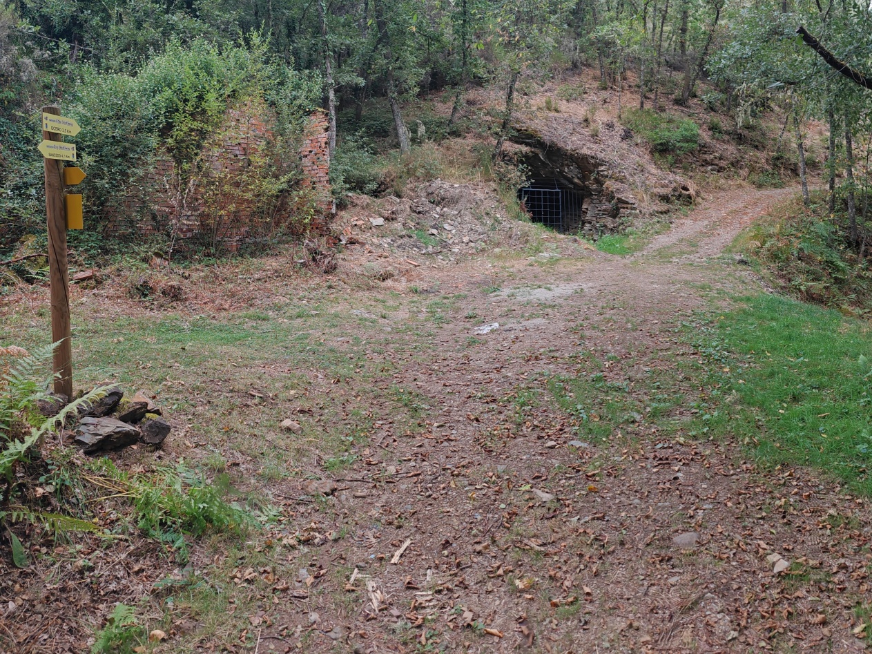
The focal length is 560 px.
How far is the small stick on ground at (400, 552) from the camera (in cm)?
381.2
